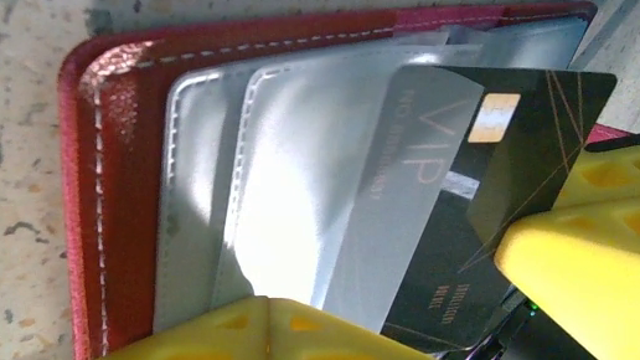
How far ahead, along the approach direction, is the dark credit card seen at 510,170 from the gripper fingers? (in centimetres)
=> 2.7 centimeters
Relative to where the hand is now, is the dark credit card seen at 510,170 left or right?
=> right
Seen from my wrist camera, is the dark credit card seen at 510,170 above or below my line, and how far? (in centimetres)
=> up: 1.9 centimeters
